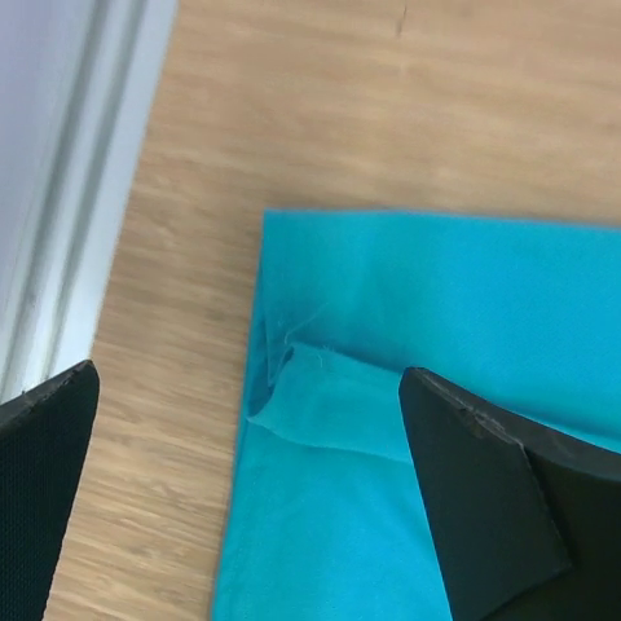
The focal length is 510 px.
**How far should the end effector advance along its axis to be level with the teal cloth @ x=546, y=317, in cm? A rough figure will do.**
6 cm

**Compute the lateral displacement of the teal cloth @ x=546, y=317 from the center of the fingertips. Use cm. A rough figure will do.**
Right: 13 cm

